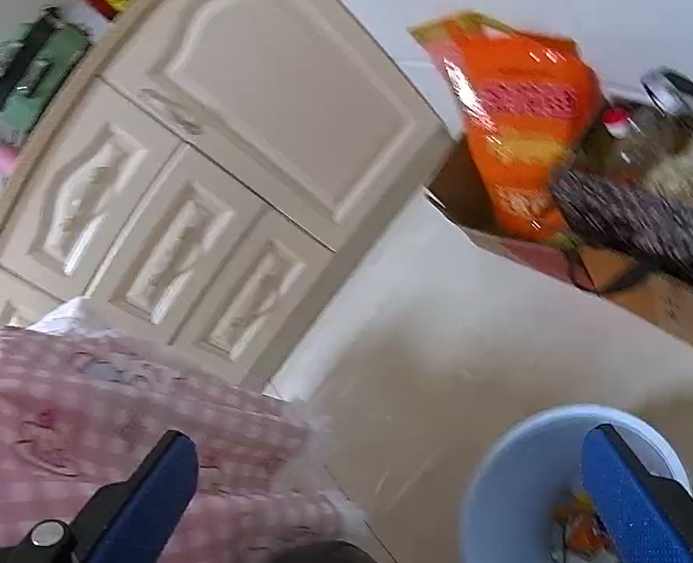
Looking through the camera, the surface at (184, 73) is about 79.9 centimetres away.
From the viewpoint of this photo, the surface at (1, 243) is 74.7 centimetres away.
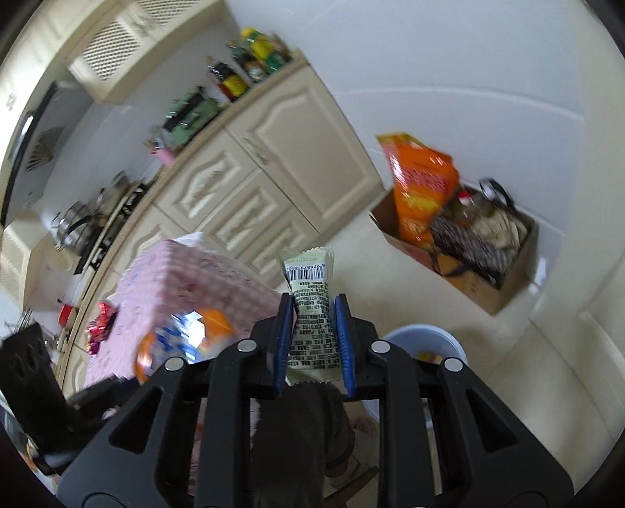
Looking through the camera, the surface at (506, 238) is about 46.5 centimetres away.
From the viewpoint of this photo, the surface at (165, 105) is 103.2 centimetres away.
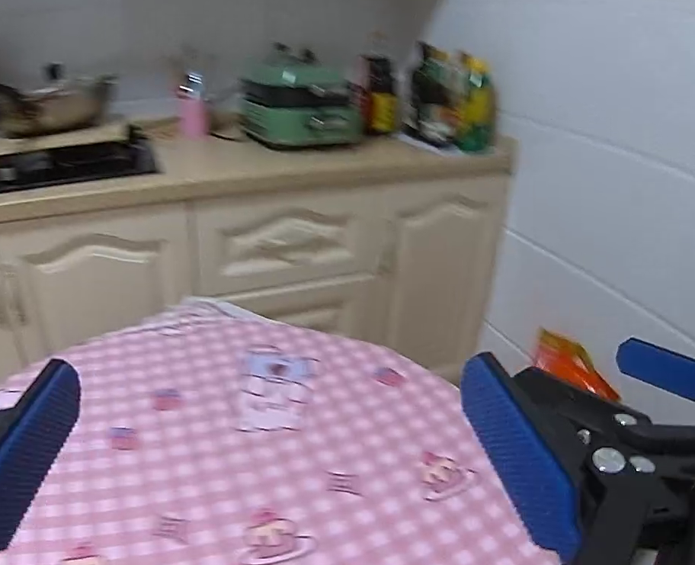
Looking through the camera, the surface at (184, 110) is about 114.5 centimetres away.
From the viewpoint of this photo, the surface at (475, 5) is 113.2 centimetres away.
